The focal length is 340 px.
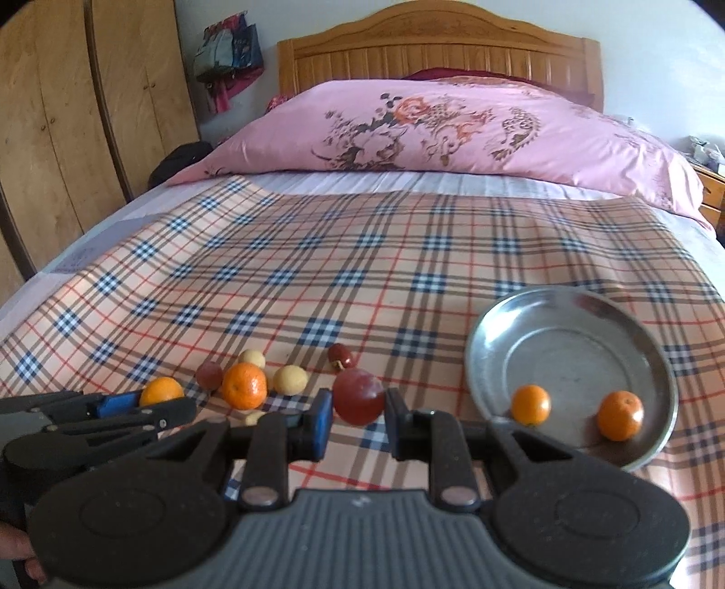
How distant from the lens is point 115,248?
0.489m

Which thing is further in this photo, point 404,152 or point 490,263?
point 404,152

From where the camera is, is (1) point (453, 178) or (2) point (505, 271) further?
(1) point (453, 178)

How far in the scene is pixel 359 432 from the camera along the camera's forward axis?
25.8 cm

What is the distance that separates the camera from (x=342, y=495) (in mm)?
57

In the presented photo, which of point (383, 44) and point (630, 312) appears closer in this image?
point (630, 312)

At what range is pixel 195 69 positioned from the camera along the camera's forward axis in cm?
164.9

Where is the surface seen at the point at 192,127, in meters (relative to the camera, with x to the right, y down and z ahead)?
(-1.232, -1.391, 1.960)

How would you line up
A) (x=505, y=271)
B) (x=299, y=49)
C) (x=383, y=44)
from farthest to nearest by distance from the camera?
(x=299, y=49) → (x=383, y=44) → (x=505, y=271)

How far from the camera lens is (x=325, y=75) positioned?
66.22 inches

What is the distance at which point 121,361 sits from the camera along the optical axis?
35.6 centimetres

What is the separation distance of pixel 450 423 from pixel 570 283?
0.353 m

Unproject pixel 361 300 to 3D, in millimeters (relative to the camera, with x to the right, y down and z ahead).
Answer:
(0, -21, 385)

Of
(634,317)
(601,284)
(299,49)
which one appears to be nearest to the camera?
(634,317)

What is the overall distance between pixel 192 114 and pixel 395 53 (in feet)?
4.874

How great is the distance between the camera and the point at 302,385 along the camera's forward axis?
29.2cm

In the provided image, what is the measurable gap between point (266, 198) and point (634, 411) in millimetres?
790

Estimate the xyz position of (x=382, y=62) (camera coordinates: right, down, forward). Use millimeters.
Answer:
(121, -1486, 1549)

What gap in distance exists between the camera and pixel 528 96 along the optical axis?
906 mm

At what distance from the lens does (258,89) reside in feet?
6.118

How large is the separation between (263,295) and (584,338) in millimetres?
383

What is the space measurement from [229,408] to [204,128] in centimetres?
264.2

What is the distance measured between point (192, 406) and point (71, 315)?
37.9 cm
